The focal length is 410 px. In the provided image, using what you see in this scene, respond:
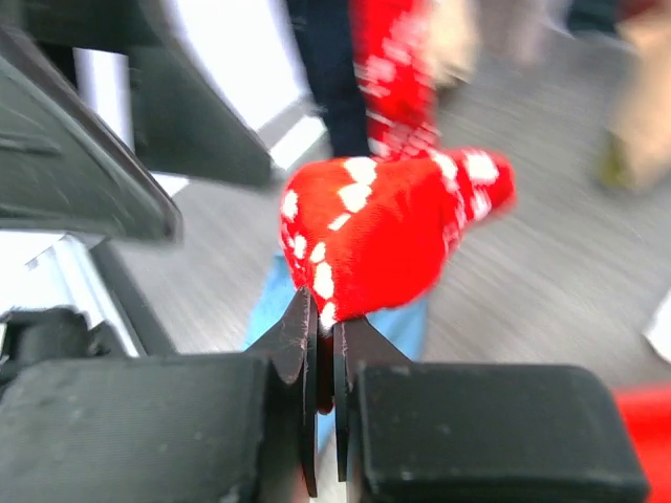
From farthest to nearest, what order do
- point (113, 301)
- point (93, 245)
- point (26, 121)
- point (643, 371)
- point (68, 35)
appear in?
point (93, 245) → point (113, 301) → point (643, 371) → point (68, 35) → point (26, 121)

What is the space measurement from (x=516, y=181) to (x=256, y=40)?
0.47m

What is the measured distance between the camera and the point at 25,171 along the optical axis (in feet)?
0.37

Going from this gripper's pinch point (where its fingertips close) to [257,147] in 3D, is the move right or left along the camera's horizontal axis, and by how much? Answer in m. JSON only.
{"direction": "left", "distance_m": 0.033}

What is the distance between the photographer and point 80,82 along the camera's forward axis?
0.576 feet

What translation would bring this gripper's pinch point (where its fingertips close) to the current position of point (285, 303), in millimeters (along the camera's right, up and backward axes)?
(-50, -36, -272)

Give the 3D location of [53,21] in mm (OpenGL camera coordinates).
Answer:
(-107, 87, -154)

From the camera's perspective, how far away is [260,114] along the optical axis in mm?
747

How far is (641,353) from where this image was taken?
35.3 cm

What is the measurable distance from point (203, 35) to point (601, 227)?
0.59 meters

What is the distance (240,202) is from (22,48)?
0.49 meters

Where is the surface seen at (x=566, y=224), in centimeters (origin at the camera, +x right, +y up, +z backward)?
(24.6, 2.8, -43.7)

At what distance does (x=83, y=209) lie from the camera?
113 mm

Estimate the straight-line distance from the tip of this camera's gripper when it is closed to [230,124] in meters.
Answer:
0.09

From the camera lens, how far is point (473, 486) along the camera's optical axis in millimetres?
29

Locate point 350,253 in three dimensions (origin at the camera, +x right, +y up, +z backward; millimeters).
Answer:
(4, -1, -113)

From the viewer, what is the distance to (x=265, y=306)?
43.8 cm

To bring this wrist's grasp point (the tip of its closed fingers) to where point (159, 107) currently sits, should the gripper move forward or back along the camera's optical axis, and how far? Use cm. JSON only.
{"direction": "forward", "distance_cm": 3.2}

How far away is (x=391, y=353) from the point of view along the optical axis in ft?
0.29

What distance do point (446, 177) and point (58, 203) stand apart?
4.54 inches

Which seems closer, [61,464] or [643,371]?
[61,464]

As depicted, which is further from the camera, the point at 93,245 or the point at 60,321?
the point at 93,245

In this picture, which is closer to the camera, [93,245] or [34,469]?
[34,469]

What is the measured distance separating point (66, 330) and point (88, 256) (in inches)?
10.65

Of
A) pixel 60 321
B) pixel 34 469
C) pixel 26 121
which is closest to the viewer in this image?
pixel 34 469

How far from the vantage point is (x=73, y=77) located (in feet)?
0.56

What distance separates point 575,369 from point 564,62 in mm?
677
